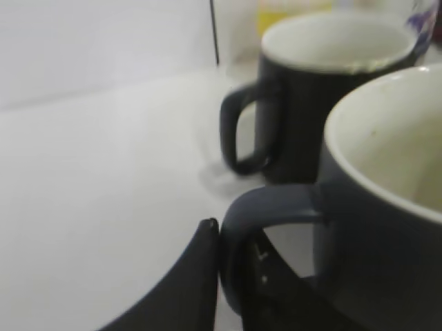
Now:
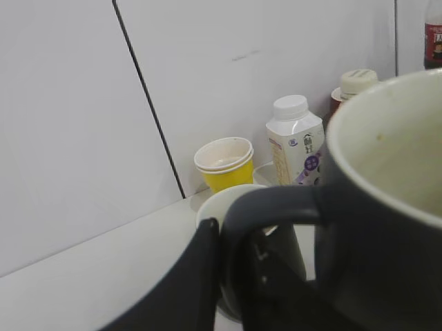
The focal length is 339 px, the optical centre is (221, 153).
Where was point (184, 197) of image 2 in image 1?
[218, 63]
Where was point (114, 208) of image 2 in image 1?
[128, 57]
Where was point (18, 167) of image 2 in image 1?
out of view
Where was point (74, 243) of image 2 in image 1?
[72, 93]
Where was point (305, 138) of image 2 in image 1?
out of view
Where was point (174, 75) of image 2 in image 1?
out of view
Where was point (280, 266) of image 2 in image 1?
on the gripper
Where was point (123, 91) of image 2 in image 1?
out of view
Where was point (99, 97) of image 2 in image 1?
out of view
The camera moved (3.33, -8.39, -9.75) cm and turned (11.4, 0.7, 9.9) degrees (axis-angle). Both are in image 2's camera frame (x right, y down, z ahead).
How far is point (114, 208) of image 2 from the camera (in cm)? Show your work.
Same point in image 1: (128, 57)
Lens distortion: small
Corrected for the turn = (128, 57) rotated by (-11.4, -0.7, -9.9) degrees = (117, 143)
Disparity in y = 143 − 208 = -65 px
Pixels from centre = 143 − 153 = -10 px
Depth = (focal length × move down − pixels from centre × move ahead) ÷ disparity = (339 × (-8.39) − (-10) × (-9.75)) ÷ (-65) = (-2844.21 − 97.5) ÷ (-65) = -2941.71 ÷ (-65) = 45.3 cm
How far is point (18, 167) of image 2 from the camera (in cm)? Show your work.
Same point in image 1: out of view, so can't triangulate
Estimated depth ≈ 39.2 cm
